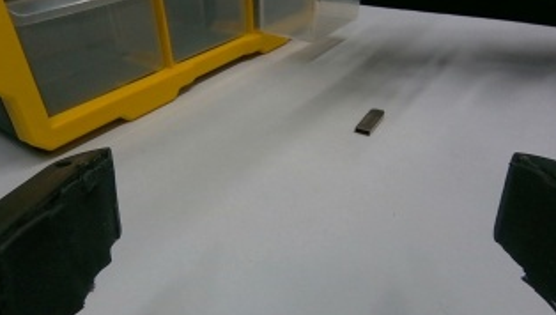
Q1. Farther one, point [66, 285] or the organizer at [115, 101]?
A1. The organizer at [115, 101]

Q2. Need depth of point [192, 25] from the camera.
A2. 35.3 centimetres

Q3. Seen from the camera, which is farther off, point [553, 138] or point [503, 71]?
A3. Point [503, 71]

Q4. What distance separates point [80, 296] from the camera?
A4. 7.8 centimetres

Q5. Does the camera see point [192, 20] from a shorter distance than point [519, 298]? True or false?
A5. False

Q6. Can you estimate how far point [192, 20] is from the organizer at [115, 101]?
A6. 11.2 centimetres

